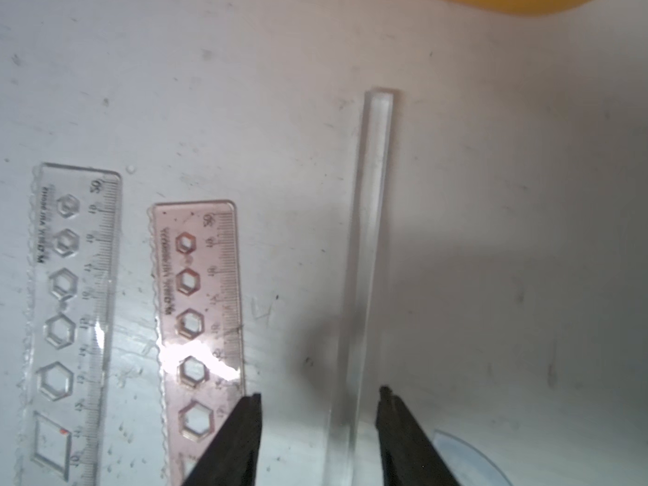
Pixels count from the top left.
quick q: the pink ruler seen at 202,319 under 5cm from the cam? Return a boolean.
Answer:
false
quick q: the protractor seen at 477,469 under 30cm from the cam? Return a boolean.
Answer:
true
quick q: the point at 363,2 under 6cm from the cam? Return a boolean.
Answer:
false
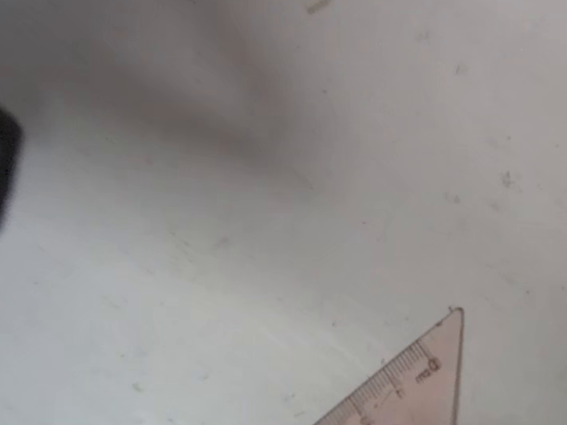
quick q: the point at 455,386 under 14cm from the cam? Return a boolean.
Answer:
true
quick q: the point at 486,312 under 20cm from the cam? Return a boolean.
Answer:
true
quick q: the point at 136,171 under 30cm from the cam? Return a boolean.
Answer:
true
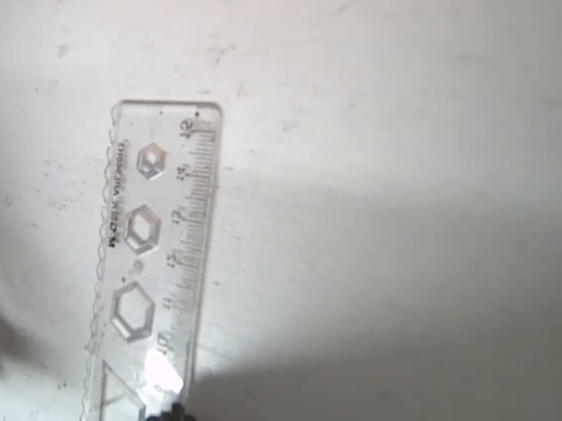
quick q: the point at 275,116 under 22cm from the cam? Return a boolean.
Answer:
true
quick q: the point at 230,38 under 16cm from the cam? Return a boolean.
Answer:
true
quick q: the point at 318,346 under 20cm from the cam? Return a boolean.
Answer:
true
